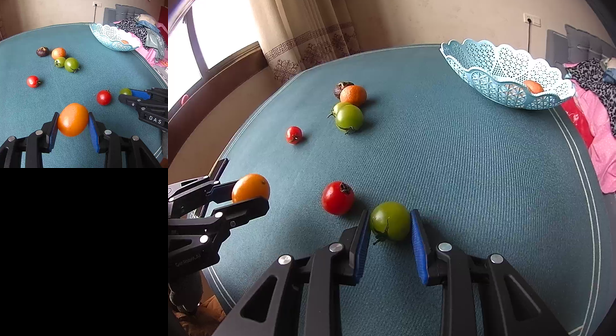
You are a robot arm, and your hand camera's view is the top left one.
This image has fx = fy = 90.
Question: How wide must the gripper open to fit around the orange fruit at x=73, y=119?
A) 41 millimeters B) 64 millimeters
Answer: A) 41 millimeters

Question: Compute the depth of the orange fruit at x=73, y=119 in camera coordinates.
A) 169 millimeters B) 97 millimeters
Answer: B) 97 millimeters

